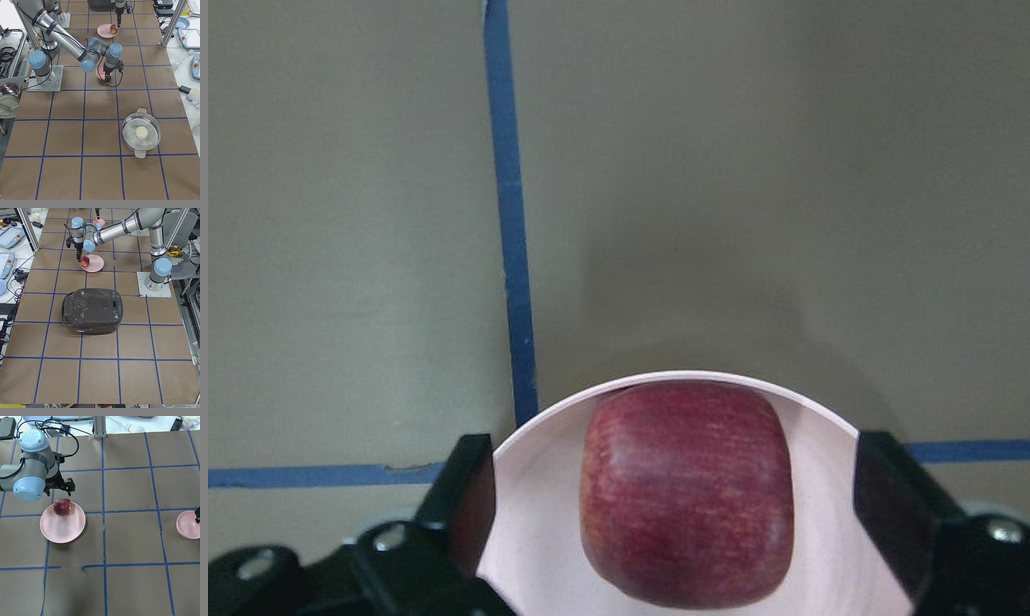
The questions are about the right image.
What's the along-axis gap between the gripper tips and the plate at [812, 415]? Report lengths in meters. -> 0.069 meters or so.
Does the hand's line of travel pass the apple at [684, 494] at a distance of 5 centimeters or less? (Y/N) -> Y.
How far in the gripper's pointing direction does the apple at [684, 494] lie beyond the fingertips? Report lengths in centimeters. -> 1.6 centimeters or so.
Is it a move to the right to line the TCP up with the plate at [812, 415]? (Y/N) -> Y.
